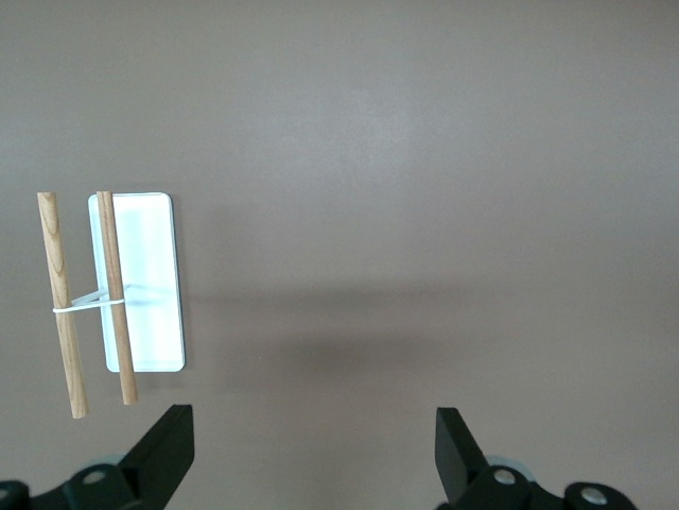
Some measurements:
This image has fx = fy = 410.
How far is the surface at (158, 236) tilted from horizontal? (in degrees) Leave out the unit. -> 1
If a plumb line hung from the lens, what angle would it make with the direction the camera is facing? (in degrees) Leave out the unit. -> 8
